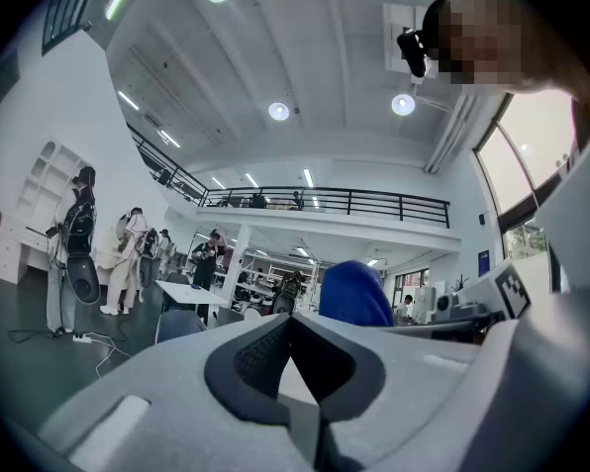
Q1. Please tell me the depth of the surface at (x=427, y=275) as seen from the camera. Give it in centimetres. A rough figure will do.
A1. 411cm.

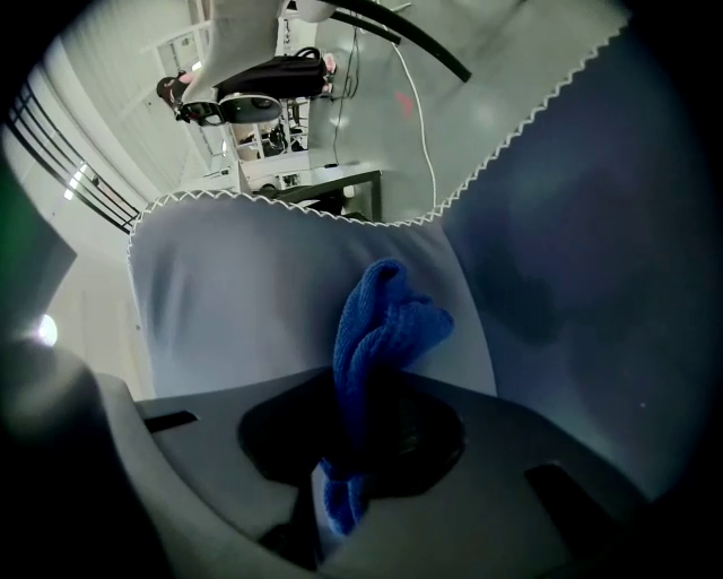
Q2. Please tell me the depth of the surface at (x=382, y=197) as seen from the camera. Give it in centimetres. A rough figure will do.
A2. 96cm.

